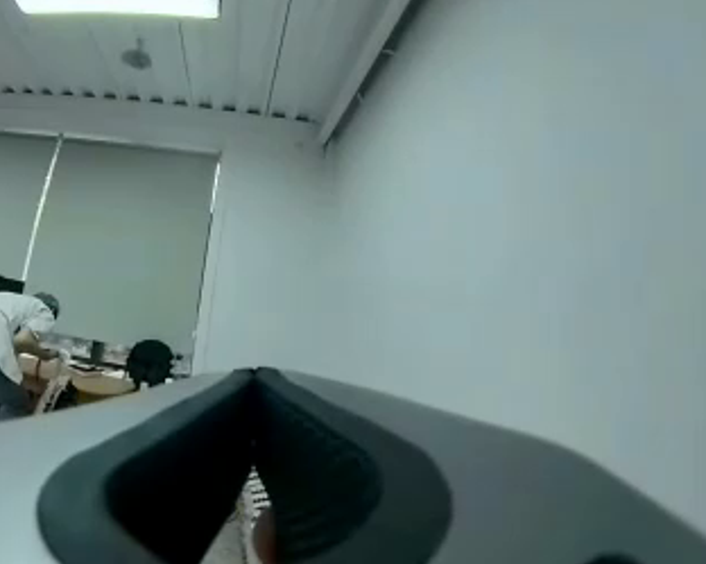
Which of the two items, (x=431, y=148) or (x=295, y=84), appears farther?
(x=295, y=84)

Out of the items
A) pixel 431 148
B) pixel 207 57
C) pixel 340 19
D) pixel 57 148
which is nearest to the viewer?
pixel 431 148

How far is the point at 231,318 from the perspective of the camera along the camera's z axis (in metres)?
2.977

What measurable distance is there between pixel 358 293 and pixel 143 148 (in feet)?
8.482

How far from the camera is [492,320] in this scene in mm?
1212

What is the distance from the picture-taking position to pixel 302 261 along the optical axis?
317.0cm

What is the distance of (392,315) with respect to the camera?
1.938 m

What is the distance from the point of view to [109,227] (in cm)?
274.7

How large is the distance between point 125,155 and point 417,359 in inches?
127.32

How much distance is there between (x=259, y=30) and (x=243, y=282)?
2.113m

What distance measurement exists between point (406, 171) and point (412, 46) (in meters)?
0.759

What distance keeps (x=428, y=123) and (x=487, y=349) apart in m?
1.102

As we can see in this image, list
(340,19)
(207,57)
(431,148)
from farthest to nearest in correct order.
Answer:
1. (207,57)
2. (340,19)
3. (431,148)

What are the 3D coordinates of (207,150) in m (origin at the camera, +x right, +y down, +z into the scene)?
(-1.388, -1.259, 2.935)

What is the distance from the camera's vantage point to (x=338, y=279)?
2913 mm

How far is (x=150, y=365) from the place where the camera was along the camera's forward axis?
276.3 cm

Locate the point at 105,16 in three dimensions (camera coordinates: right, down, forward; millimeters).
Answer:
(-1649, -1819, 1490)

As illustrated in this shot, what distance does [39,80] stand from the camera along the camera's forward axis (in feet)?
6.540

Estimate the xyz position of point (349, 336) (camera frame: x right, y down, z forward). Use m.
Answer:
(-0.019, 0.385, 2.514)

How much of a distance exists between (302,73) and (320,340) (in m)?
2.347

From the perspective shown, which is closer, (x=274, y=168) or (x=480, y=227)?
(x=480, y=227)

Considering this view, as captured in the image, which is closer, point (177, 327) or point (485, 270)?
point (485, 270)

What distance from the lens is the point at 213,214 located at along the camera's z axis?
294.1 centimetres
